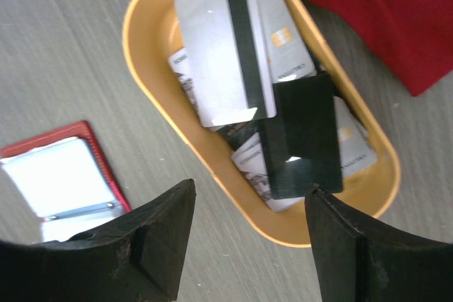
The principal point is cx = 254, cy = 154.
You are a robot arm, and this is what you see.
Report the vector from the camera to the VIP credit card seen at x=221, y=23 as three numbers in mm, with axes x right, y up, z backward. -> (-21, 83, -172)
